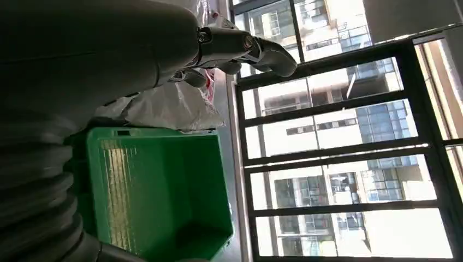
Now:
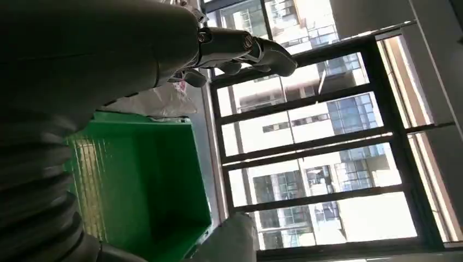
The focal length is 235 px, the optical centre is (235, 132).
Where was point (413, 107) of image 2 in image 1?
[453, 117]
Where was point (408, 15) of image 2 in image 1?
[452, 17]
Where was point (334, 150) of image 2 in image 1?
[361, 159]
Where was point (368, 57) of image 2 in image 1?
[404, 62]
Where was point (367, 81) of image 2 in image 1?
[401, 87]
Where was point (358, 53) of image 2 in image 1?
[393, 58]
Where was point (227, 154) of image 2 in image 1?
[249, 156]
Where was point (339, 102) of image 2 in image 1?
[369, 107]
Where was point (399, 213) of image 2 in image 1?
[432, 230]
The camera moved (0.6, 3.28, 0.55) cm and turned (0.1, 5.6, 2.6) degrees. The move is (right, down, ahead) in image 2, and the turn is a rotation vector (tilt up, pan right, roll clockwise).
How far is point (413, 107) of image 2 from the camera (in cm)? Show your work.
Same point in image 1: (453, 117)
Lens distortion: small
With the camera's turn undone = (453, 117) rotated by (-0.1, -5.6, -2.6) degrees = (413, 110)
Shift in y = 110 - 107 = 3 px, too small to triangulate
Depth by eye: about 282.5 cm
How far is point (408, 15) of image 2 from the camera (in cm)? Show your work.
Same point in image 1: (452, 17)
Lens distortion: small
With the camera's turn undone = (452, 17) rotated by (-0.1, -5.6, -2.6) degrees = (408, 18)
Shift in y = 18 - 15 = 3 px, too small to triangulate
Depth by eye: about 279.6 cm
